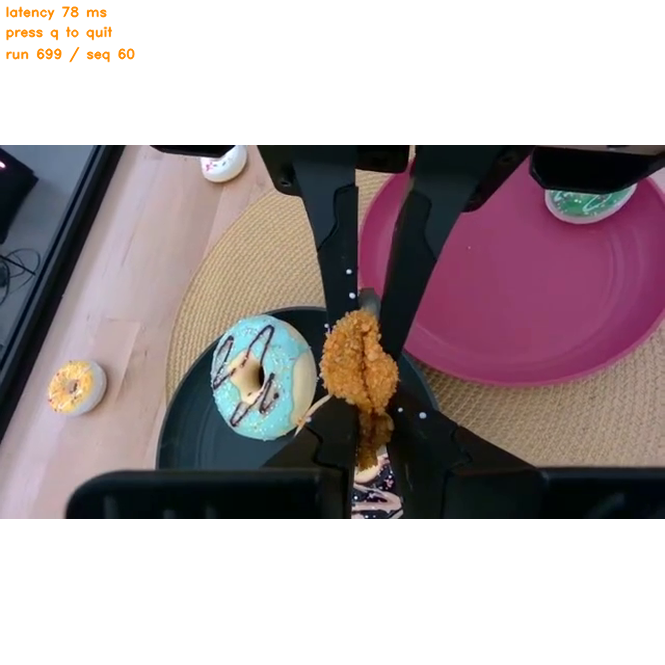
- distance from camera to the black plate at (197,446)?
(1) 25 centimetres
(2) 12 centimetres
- (1)
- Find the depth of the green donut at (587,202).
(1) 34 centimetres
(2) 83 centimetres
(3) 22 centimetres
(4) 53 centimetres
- (3)
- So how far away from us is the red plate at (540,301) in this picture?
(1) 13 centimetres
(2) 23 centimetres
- (2)
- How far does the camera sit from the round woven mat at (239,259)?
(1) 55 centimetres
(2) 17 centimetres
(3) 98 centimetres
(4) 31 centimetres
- (4)
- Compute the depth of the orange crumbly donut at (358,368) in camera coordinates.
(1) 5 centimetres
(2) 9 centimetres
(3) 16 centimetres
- (2)
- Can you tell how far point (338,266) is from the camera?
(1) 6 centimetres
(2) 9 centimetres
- (2)
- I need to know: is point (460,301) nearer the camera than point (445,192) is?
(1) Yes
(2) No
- (2)
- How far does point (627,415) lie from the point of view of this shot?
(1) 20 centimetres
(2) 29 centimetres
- (1)
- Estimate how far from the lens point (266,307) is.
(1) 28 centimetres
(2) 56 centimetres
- (1)
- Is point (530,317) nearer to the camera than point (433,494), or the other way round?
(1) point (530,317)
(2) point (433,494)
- (2)
